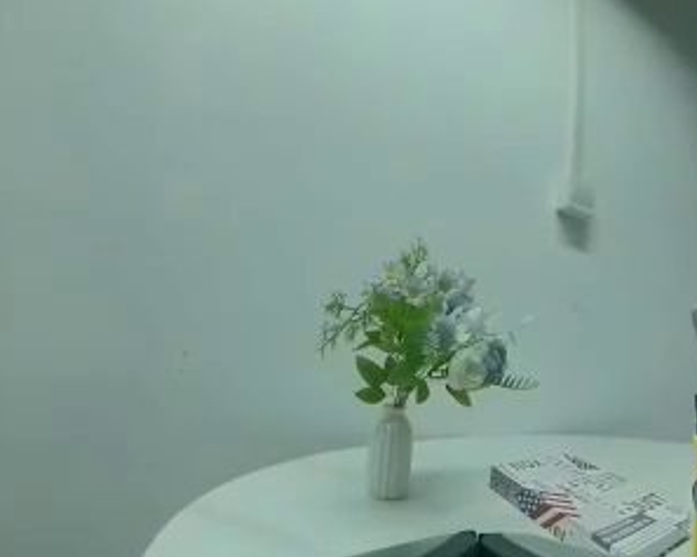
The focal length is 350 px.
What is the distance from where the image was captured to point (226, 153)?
0.662 meters

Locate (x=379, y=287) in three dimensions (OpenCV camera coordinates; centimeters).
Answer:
(2.9, 0.9, 34.7)

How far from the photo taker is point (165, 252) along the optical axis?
63.3 cm

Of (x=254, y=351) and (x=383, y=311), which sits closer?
(x=383, y=311)

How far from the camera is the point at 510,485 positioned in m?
0.386

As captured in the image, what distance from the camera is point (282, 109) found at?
0.681 metres

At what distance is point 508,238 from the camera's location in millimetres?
711

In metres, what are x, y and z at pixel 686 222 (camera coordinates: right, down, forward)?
(1.021, -0.247, 0.803)

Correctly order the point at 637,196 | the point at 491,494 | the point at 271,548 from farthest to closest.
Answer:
the point at 637,196, the point at 491,494, the point at 271,548

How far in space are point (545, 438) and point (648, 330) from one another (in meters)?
0.465

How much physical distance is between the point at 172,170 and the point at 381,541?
2.179ft

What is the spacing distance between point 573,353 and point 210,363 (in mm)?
773

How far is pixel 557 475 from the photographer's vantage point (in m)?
0.386

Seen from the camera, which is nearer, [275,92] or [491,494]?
[491,494]

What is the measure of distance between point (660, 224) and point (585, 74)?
0.482 metres

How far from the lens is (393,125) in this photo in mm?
703

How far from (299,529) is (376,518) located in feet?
0.307

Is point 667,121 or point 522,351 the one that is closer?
point 522,351

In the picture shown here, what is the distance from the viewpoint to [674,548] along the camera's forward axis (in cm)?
21.0

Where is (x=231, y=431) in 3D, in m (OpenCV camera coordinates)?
(-0.220, 0.258, 0.611)

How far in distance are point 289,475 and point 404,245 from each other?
0.446 meters

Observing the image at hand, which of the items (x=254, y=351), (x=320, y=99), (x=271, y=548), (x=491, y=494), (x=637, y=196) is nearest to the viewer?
(x=271, y=548)

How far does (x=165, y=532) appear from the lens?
324mm
